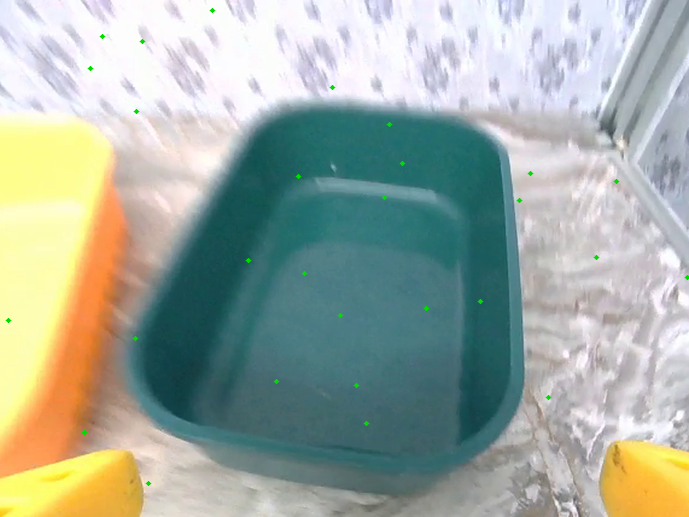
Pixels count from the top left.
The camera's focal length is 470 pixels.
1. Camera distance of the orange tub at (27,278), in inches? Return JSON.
{"result_in": 11.5}
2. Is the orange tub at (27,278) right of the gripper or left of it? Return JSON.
{"result": "left"}
